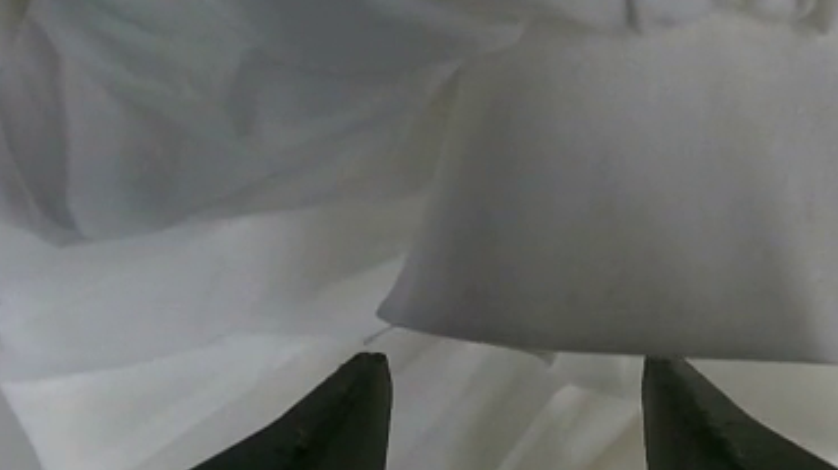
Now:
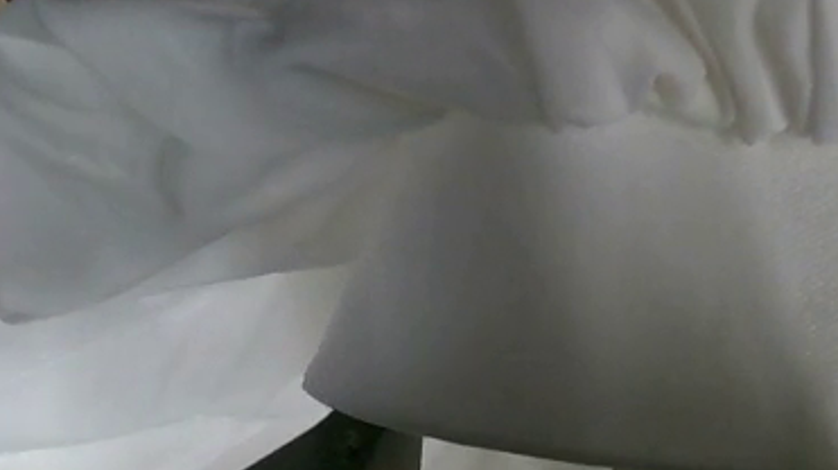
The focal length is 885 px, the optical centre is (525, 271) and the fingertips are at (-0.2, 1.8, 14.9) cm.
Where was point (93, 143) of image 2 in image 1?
[169, 65]
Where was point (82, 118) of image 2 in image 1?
[159, 40]
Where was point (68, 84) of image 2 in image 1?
[149, 5]
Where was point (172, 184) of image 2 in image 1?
[246, 105]
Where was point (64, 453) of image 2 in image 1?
[106, 376]
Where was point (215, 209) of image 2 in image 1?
[290, 129]
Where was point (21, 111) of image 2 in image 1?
[99, 33]
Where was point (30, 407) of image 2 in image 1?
[74, 332]
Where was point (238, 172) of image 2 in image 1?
[313, 92]
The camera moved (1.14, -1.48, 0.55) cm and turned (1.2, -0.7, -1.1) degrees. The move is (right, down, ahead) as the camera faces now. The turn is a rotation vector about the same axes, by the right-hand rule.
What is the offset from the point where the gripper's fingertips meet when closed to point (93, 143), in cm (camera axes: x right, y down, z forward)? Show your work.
Match in image 1: (169, 65)
Lens distortion: small
Without the rotation = (169, 65) rotated by (-1.2, 0.7, 1.1) degrees = (187, 79)
Disparity in x = 187 − 93 = 94 px
Pixels from centre = 187 − 525 = -338 px
Depth = (focal length × move right − pixels from centre × move ahead) / disparity = (885 × 1.14 − (-338) × 0.55) / 94 = (1008.9 − (-185.9)) / 94 = 1194.8 / 94 = 12.7 cm
Right of the camera = (x − centre x) × depth / focal length = (93 − 525) × 12.7 / 885 = -6.2 cm
Down from the camera = (y − centre y) × depth / focal length = (143 − 271) × 12.7 / 885 = -1.8 cm
From the fingertips = (right, down, depth) − fingertips = (-6.2, -1.8, 12.7) − (-0.2, 1.8, 14.9) = (-6.0, -3.6, -2.2) cm
Would closing now pinch that exact spot? no
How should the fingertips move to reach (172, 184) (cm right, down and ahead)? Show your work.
Match in image 1: (246, 105)
Lens distortion: small
Without the rotation = (246, 105) rotated by (-1.2, 0.7, 1.1) degrees = (262, 120)
Disparity in x = 262 − 172 = 90 px
Pixels from centre = 262 − 525 = -263 px
Depth = (focal length × move right − pixels from centre × move ahead) / disparity = (885 × 1.14 − (-263) × 0.55) / 90 = (1008.9 − (-144.65)) / 90 = 1153.55 / 90 = 12.8 cm
Right of the camera = (x − centre x) × depth / focal length = (172 − 525) × 12.8 / 885 = -5.1 cm
Down from the camera = (y − centre y) × depth / focal length = (184 − 271) × 12.8 / 885 = -1.3 cm
From the fingertips = (right, down, depth) − fingertips = (-5.1, -1.3, 12.8) − (-0.2, 1.8, 14.9) = (-4.9, -3.1, -2.1) cm
Would closing now pinch that exact spot? no
